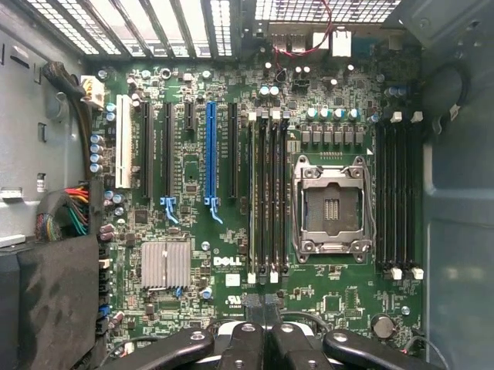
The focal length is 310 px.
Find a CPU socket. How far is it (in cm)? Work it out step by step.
Location: (329, 206)
Edges: (330, 166), (332, 254)
Span in the image = √((332 − 330)² + (254 − 166)²) = 88 px
True span ≈ 8.5 cm
Distance from the camera = focal length × true span / span in the image = 310 × 8.5 / 88 = 29.9 cm
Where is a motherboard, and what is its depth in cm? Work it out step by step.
Location: (249, 173)
Edges: (105, 198), (419, 195)
Span in the image = √((419 − 105)² + (198 − 195)²) = 314 px
True span ≈ 30.5 cm
Distance from the camera = focal length × true span / span in the image = 310 × 30.5 / 314 = 30.1 cm
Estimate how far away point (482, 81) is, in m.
0.231
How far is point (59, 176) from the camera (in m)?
0.254
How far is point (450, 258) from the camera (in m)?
0.264
